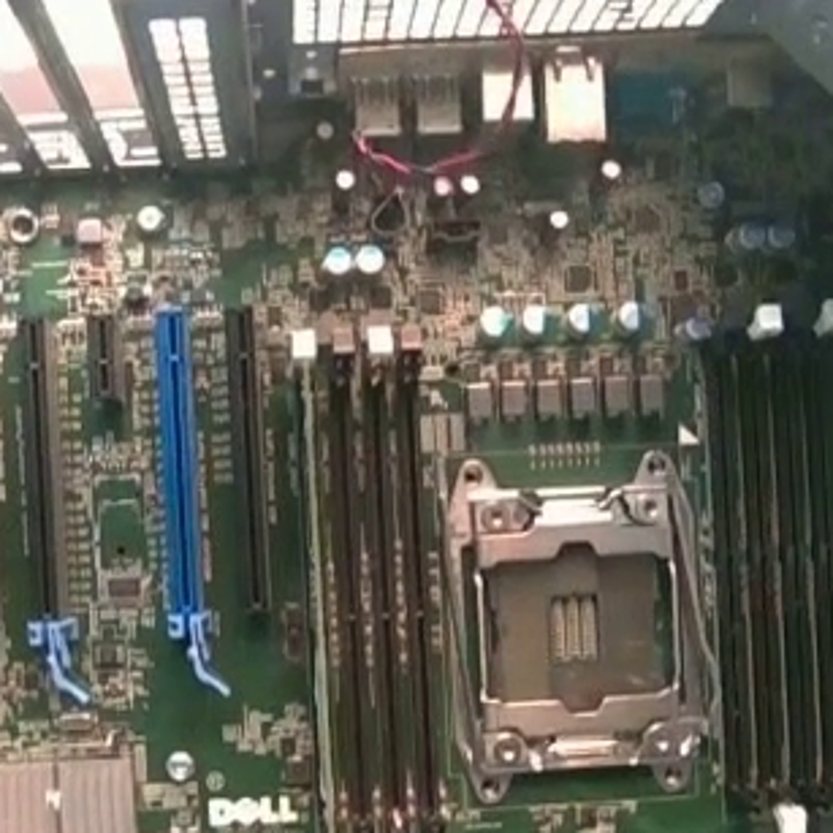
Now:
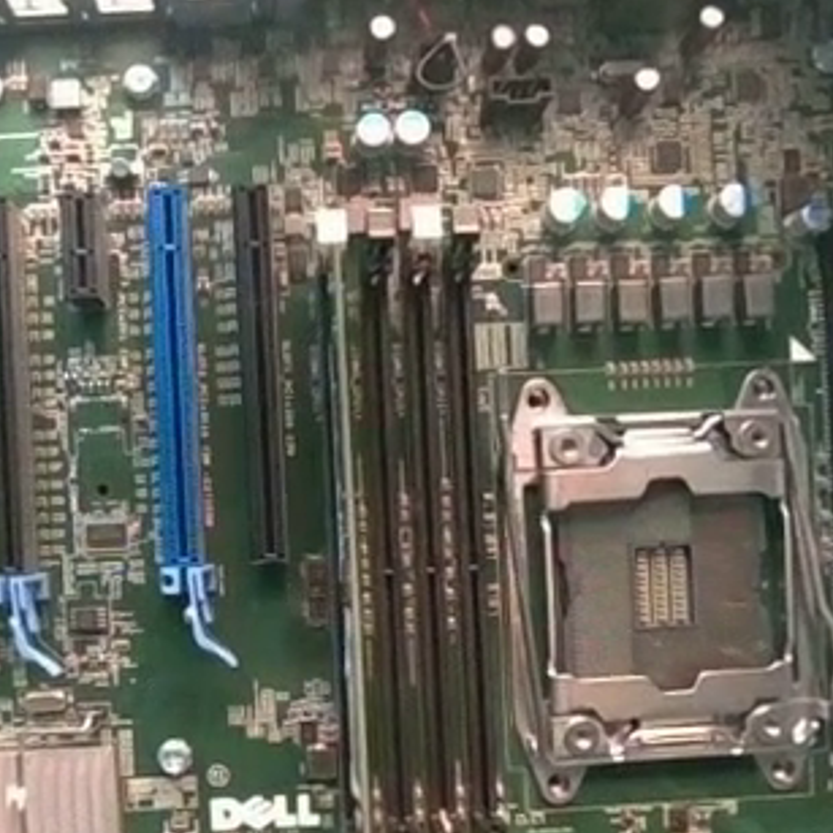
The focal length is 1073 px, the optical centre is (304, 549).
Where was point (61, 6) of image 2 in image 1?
[85, 161]
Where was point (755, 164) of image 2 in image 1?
[651, 283]
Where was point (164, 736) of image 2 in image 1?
[171, 750]
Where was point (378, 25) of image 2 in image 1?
[342, 179]
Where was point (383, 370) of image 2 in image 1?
[347, 454]
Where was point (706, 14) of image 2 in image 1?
[607, 167]
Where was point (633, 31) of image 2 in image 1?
[551, 175]
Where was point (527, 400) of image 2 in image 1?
[464, 477]
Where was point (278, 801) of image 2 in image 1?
[263, 802]
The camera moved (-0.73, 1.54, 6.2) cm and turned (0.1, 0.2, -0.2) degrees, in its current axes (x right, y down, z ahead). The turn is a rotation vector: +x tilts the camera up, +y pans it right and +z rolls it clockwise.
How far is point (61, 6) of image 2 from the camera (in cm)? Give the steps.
Match in image 1: (85, 161)
Lens distortion: small
With the camera's turn undone = (85, 161) rotated by (-0.1, -0.2, 0.2) degrees = (83, 162)
Parallax in y = 162 − 6 = 156 px
Pixels from centre = 162 − 549 = -387 px
Depth = (focal length × move down − pixels from centre × move ahead) / parallax = (1073 × 1.54 − (-387) × 6.2) / 156 = (1652.42 − (-2399.4)) / 156 = 4051.82 / 156 = 26.0 cm
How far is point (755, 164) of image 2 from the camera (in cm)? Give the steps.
Match in image 1: (651, 283)
Lens distortion: small
With the camera's turn undone = (651, 283) rotated by (-0.1, -0.2, 0.2) degrees = (648, 286)
Parallax in y = 286 − 164 = 122 px
Pixels from centre = 286 − 549 = -263 px
Depth = (focal length × move down − pixels from centre × move ahead) / parallax = (1073 × 1.54 − (-263) × 6.2) / 122 = (1652.42 − (-1630.6)) / 122 = 3283.02 / 122 = 26.9 cm
